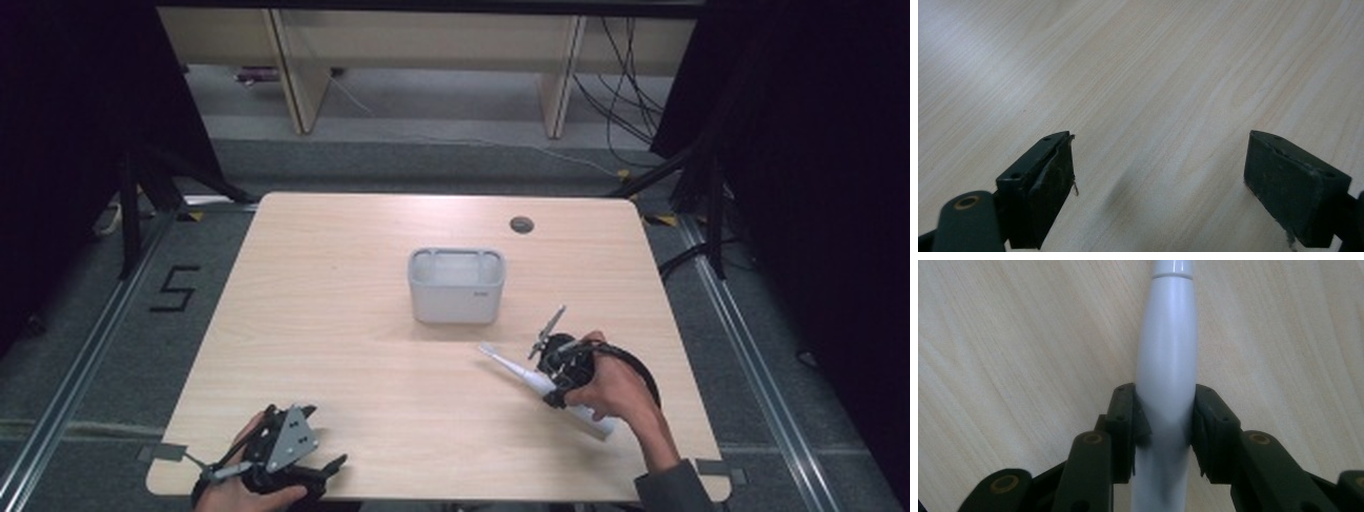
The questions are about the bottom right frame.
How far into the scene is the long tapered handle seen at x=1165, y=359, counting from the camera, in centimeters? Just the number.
8.5

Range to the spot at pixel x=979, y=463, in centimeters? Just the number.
12.9

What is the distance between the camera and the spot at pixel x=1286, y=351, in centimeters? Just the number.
12.0

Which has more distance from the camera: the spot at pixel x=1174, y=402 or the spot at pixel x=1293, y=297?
spot at pixel x=1293, y=297

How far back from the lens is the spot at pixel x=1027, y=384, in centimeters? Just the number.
12.2

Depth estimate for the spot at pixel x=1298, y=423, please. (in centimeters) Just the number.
12.6

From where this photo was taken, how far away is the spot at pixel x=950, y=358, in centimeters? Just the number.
12.0

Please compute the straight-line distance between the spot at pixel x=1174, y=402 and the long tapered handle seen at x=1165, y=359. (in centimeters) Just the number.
1.7

